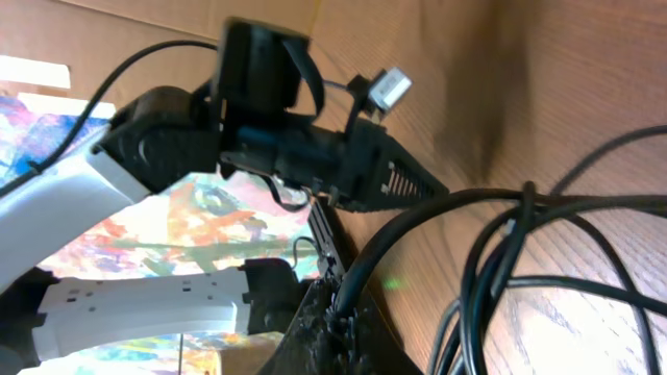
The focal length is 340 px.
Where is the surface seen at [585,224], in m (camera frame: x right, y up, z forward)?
(0.176, -0.027, 0.231)

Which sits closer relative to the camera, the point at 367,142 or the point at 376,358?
the point at 376,358

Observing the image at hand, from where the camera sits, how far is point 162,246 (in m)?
1.073

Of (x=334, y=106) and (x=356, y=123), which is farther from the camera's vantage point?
(x=334, y=106)

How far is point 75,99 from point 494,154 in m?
0.854

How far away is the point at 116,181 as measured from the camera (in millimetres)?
243

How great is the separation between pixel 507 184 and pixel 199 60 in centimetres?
71.5

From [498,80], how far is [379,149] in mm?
135

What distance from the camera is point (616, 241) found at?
0.214 m

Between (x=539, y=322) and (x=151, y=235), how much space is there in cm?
105.5

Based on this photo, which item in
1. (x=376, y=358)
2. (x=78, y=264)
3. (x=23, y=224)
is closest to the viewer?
(x=376, y=358)

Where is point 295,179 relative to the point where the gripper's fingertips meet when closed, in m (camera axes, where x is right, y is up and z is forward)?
(-0.029, 0.040, 0.191)

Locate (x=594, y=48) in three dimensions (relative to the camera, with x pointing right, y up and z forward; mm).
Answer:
(185, 97, 235)

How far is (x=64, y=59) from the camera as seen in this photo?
0.691 m

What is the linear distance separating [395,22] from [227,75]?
0.308m

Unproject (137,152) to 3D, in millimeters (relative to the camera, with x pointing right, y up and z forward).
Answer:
(-137, 24, 238)

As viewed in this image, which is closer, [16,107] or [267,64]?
[267,64]

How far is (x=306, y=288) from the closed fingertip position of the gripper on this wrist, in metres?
0.373

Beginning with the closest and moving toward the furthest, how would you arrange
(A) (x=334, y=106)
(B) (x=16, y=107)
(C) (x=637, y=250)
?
(C) (x=637, y=250), (A) (x=334, y=106), (B) (x=16, y=107)

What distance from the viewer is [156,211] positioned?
0.988 m

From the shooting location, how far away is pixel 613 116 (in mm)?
221

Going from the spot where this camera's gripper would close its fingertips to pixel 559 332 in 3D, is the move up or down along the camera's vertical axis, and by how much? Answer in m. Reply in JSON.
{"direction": "down", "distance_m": 0.071}

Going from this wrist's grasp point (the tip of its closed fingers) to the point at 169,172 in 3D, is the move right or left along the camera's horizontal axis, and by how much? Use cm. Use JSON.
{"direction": "left", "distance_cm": 12.0}

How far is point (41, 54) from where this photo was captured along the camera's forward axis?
67.6cm

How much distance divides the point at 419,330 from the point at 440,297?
5.4 centimetres

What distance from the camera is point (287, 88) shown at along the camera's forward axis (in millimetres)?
263

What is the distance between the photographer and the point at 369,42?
52.8cm
